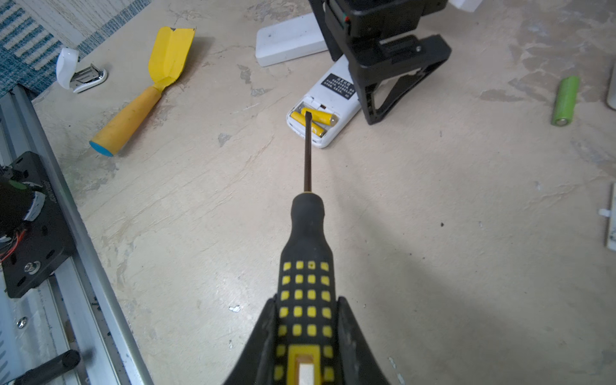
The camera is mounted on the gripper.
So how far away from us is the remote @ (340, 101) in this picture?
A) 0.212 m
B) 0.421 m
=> A)
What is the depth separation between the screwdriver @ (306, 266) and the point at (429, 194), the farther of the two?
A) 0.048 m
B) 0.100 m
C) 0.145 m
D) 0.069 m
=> B)
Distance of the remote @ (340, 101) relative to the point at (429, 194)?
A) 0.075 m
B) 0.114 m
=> B)
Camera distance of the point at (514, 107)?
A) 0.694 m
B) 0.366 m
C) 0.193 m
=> C)
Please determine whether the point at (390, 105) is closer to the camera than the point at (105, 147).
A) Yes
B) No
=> A)
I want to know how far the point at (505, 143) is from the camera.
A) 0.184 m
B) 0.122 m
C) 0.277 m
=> A)
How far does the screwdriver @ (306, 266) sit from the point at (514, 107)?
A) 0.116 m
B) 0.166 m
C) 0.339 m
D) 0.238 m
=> D)
